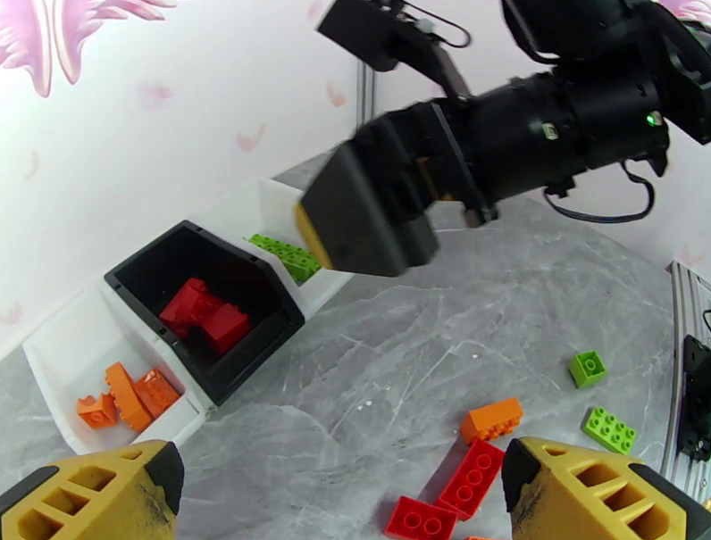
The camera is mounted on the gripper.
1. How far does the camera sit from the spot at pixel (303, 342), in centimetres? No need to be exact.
approximately 37 centimetres
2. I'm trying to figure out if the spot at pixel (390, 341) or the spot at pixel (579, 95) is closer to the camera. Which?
the spot at pixel (579, 95)
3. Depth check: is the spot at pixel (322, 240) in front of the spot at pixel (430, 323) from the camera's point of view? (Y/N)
Y
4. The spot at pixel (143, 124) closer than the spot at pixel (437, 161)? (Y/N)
N
